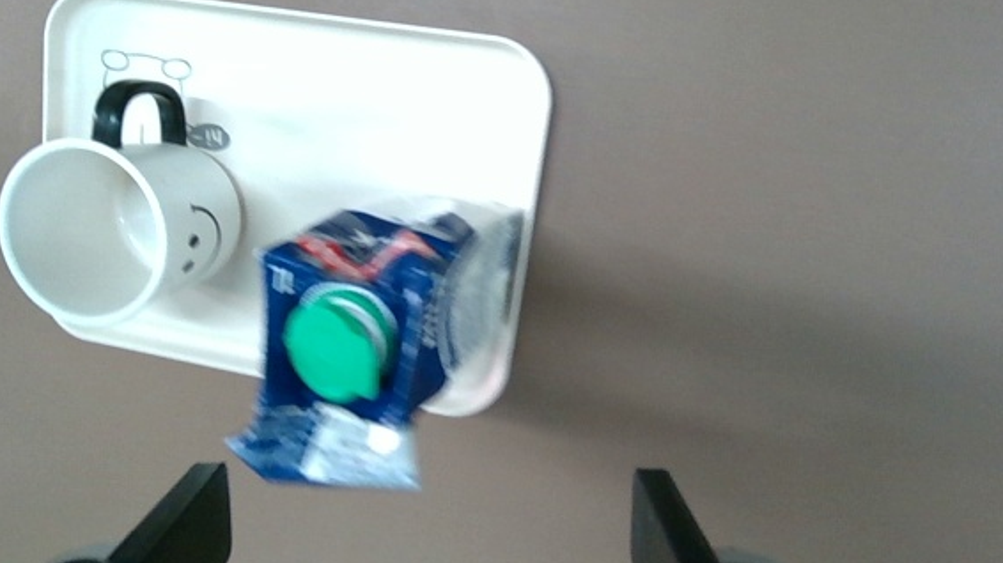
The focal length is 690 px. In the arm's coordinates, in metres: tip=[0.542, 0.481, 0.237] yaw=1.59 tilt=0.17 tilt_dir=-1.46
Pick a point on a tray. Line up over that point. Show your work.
Tray: pixel (326, 114)
Where the gripper would land: (530, 284)
Error right in the picture ~ -0.119 m
Error up in the picture ~ 0.099 m
Picture right, in the arm's axes = (cos(yaw), sin(yaw)) = (cos(1.59), sin(1.59)) = (-0.019, 1.000)
Picture up, in the arm's axes = (-sin(yaw), cos(yaw)) = (-1.000, -0.019)
Move = error right * picture right + error up * picture up = -0.119 * (-0.019, 1.000) + 0.099 * (-1.000, -0.019) = (-0.097, -0.121) m
New position = tip + move = (0.542, 0.481) + (-0.097, -0.121) = (0.445, 0.360) m
Length of the move = sqrt((-0.097)**2 + (-0.121)**2) = 0.155 m
Lined up to begin with (within 0.02 m)? 0.155 >= 0.02, so no
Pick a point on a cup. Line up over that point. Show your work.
Cup: pixel (110, 225)
Where the gripper would land: (530, 284)
Error right in the picture ~ -0.253 m
Error up in the picture ~ 0.034 m
Picture right, in the arm's axes = (cos(yaw), sin(yaw)) = (cos(1.59), sin(1.59)) = (-0.019, 1.000)
Picture up, in the arm's axes = (-sin(yaw), cos(yaw)) = (-1.000, -0.019)
Move = error right * picture right + error up * picture up = -0.253 * (-0.019, 1.000) + 0.034 * (-1.000, -0.019) = (-0.029, -0.254) m
New position = tip + move = (0.542, 0.481) + (-0.029, -0.254) = (0.513, 0.227) m
Length of the move = sqrt((-0.029)**2 + (-0.254)**2) = 0.256 m
Lined up to begin with (within 0.02 m)? 0.256 >= 0.02, so no
